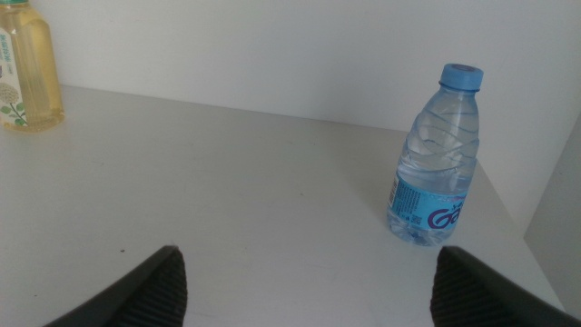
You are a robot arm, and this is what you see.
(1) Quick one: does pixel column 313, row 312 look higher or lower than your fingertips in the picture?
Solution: lower
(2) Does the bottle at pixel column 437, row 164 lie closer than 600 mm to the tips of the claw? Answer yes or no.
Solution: yes
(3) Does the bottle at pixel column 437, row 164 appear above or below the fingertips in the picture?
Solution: above
